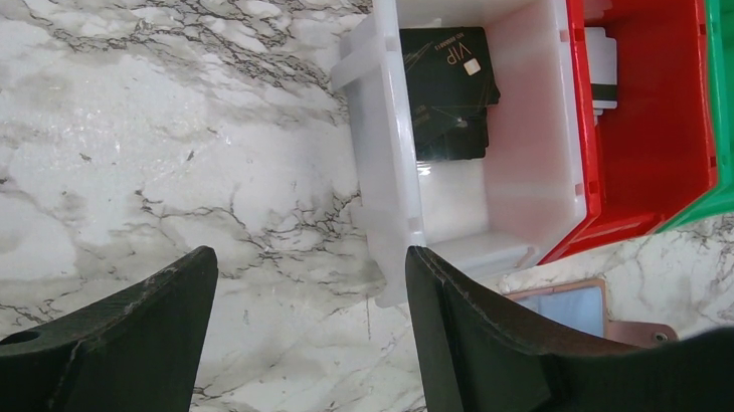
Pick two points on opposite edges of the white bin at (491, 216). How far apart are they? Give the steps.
True size ≈ 12.9 cm
Edge pixels: (354, 142), (576, 119)
Size in the image = √((576 − 354)² + (142 − 119)²) = 223 px
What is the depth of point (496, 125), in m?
0.30
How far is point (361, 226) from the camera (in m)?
0.28
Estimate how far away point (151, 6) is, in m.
0.25
